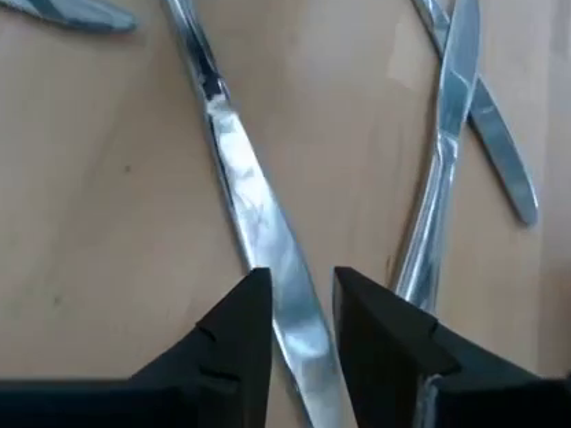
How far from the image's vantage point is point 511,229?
0.202 meters

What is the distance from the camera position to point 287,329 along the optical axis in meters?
0.148

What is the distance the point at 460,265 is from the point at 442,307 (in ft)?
0.069

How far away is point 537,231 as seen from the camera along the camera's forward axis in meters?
0.208

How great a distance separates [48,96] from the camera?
0.475 ft

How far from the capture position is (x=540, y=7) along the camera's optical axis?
0.266 m

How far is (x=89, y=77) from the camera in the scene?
0.499ft

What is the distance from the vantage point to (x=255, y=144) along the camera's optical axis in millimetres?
168

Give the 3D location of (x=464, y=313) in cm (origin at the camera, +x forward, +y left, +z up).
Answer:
(17.9, -7.0, -3.9)

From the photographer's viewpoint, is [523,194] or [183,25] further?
[523,194]

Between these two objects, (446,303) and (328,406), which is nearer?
(328,406)

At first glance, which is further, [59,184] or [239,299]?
[59,184]

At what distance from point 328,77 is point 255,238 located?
0.081 metres

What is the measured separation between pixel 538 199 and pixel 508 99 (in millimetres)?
53

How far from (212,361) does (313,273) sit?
0.101m

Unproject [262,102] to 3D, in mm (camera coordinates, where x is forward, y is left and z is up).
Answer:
(175, 9, 44)

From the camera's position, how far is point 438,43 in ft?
0.728

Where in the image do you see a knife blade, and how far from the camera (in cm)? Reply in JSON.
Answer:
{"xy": [264, 244], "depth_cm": 15.4}
